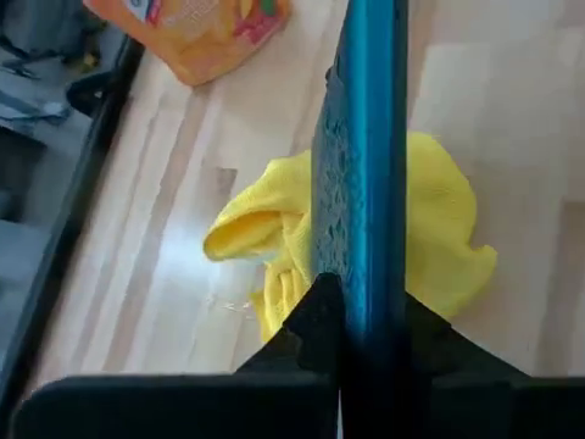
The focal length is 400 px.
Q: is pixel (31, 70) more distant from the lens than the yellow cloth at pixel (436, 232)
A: yes
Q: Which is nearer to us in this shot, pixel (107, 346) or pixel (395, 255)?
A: pixel (395, 255)
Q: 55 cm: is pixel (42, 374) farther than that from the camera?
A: no
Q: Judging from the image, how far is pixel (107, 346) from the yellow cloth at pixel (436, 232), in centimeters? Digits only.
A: 31.4
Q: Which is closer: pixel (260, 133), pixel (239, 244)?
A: pixel (239, 244)
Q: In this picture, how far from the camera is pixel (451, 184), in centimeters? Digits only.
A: 20.2
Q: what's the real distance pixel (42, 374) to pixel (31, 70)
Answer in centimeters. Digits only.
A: 318.8
